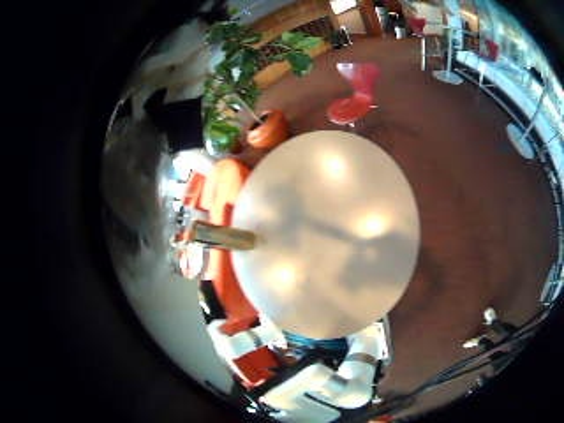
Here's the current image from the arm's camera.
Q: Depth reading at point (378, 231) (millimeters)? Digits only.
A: 373
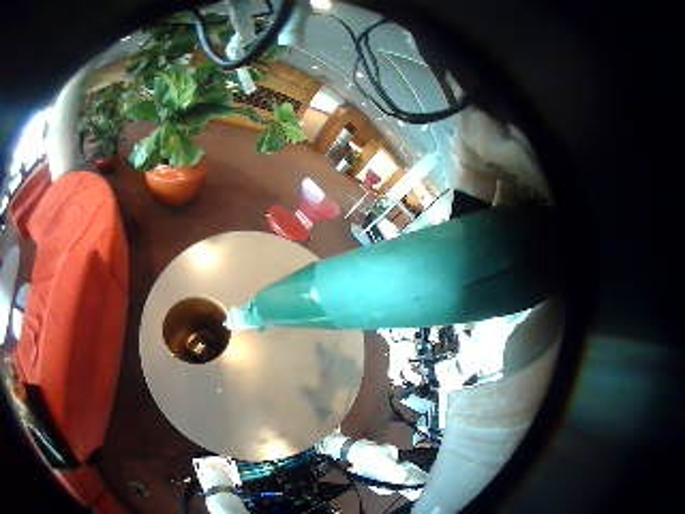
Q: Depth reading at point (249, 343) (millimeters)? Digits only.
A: 492
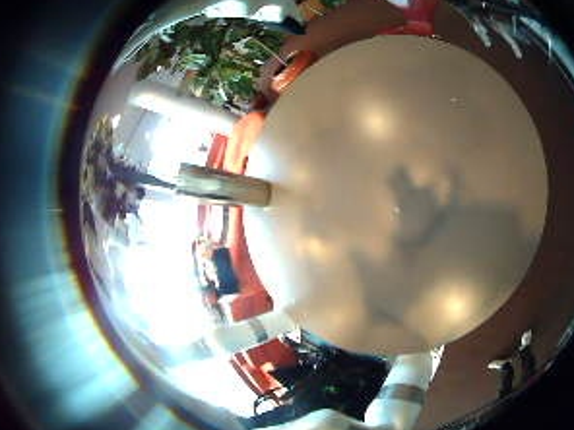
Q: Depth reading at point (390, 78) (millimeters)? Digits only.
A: 167
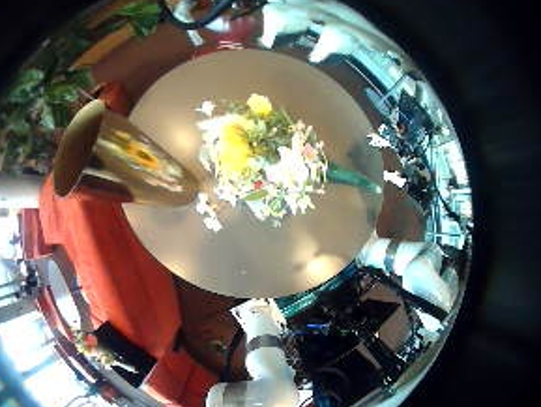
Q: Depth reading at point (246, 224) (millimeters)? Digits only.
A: 329
